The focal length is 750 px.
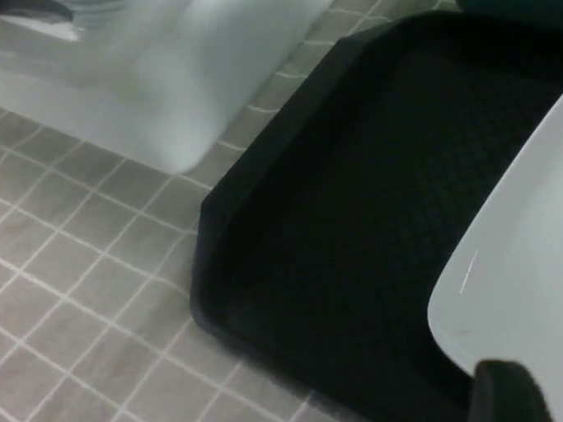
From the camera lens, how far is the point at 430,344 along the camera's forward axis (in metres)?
0.413

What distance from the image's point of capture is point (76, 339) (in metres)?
0.491

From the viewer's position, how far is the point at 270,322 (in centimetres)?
45.2

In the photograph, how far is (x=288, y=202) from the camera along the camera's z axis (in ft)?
1.654

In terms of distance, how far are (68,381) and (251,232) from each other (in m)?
0.144

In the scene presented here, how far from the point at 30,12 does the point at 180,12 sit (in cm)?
9.4

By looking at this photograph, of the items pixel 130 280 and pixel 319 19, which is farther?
pixel 319 19

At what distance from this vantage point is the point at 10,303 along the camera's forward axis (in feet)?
1.723

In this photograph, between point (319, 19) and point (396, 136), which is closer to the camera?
point (396, 136)

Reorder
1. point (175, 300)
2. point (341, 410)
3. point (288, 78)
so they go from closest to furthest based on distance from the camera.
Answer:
point (341, 410), point (175, 300), point (288, 78)

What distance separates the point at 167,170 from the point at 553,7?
29.4cm

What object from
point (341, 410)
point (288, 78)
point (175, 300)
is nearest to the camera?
point (341, 410)

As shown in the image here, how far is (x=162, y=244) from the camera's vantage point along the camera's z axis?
20.46 inches

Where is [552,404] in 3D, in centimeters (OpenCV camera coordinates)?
(13.8, 9.8, 37.1)

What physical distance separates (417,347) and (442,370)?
2.0cm

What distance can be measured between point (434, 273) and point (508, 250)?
4.5cm

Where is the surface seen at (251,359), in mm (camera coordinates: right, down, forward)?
(-18, 88, 444)

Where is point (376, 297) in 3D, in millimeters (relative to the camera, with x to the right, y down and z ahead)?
(56, 52, 441)

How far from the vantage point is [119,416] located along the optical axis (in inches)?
17.58

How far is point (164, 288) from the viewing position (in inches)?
19.50

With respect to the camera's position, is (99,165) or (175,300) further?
(99,165)

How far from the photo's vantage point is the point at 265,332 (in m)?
0.449

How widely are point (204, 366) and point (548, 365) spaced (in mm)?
198
